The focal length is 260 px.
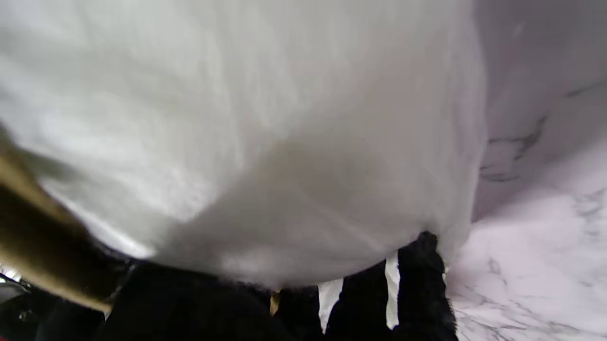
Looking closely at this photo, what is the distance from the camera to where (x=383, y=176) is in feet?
0.304

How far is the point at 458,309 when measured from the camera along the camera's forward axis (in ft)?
0.659

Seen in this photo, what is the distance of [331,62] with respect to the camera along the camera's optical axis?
0.080 meters

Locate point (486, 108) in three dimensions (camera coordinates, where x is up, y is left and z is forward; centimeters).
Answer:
(2.6, -6.8, 9.3)

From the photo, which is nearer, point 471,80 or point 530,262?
point 471,80

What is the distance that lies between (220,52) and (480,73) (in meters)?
0.082

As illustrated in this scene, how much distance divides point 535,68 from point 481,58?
0.76 inches

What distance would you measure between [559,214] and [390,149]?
0.293 ft

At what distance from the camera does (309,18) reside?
7.6 centimetres

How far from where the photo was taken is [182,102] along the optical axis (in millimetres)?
79

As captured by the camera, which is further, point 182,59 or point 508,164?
point 508,164

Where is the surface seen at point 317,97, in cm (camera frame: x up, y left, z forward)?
(2.7, -0.7, 8.4)

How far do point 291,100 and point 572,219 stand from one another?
0.132 metres

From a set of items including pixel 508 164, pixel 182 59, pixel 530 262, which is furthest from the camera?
pixel 530 262

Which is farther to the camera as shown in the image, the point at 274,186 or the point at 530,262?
the point at 530,262

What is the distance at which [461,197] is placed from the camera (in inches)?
4.36

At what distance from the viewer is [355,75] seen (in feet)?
0.268

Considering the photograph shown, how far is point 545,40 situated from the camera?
0.253ft

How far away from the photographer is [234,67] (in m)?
0.080

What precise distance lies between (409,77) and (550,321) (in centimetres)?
19.4

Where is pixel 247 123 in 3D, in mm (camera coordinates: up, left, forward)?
(19, 16, 84)

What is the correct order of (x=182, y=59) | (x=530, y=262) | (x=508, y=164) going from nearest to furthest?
(x=182, y=59) < (x=508, y=164) < (x=530, y=262)
